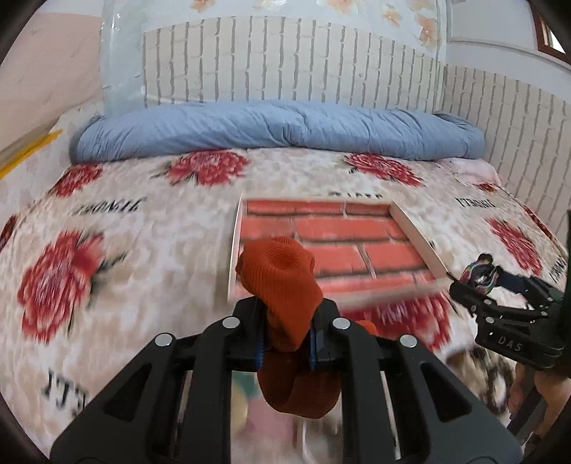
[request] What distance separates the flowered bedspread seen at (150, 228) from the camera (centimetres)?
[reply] The camera is 36.2 cm from the flowered bedspread seen at (150, 228).
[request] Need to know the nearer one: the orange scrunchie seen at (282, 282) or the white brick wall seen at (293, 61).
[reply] The orange scrunchie is in front.
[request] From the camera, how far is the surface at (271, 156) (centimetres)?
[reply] 68.4 cm, roughly.
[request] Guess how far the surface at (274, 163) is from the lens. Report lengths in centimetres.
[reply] About 63.2 cm.
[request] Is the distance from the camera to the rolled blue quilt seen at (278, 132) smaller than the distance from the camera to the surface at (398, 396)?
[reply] no
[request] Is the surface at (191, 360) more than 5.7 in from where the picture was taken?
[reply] no
